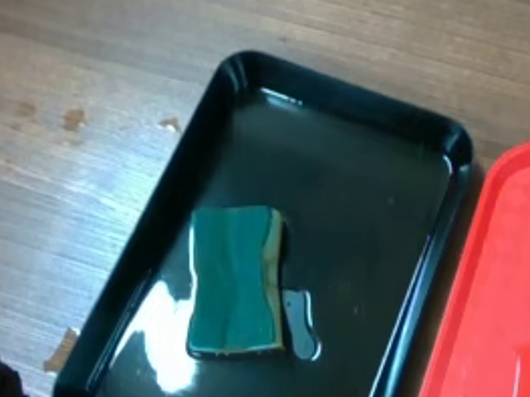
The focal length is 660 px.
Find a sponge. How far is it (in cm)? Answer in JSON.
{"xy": [236, 234], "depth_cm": 42.5}
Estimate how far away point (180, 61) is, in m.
0.504
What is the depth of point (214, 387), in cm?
41.5
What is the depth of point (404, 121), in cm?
45.9
